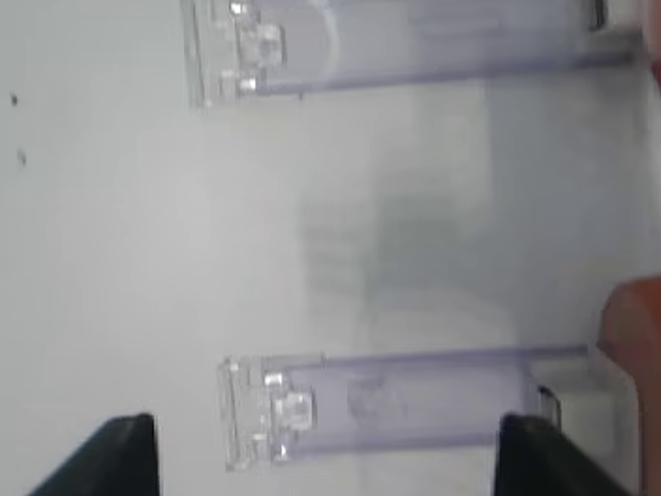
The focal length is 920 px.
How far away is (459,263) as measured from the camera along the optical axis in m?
0.312

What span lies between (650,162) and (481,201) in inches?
2.22

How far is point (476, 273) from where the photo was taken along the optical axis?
31.2 cm

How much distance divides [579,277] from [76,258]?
172mm

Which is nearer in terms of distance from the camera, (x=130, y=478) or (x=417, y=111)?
(x=130, y=478)

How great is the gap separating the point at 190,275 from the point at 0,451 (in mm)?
94

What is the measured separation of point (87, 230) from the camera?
12.42 inches

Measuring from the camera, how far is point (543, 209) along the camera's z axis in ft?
1.013

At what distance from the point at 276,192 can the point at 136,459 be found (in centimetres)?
21.2

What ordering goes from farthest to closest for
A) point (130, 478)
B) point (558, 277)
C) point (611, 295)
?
point (558, 277), point (611, 295), point (130, 478)

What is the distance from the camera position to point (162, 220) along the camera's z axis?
1.030 feet

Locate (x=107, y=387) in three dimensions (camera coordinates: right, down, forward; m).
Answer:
(-0.078, 0.049, 0.322)

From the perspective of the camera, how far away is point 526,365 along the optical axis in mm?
315

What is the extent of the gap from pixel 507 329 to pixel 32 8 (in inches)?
7.59

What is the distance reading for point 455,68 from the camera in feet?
0.994

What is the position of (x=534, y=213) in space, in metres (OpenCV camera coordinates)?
(0.068, -0.012, 0.309)

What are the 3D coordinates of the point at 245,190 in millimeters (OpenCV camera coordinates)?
(-29, -19, 312)

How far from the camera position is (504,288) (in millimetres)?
313

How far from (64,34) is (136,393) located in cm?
12.5

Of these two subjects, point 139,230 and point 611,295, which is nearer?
point 611,295

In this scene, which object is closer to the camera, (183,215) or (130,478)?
(130,478)

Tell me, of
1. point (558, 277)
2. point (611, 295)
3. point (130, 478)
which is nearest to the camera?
point (130, 478)

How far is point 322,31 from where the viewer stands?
0.303 m
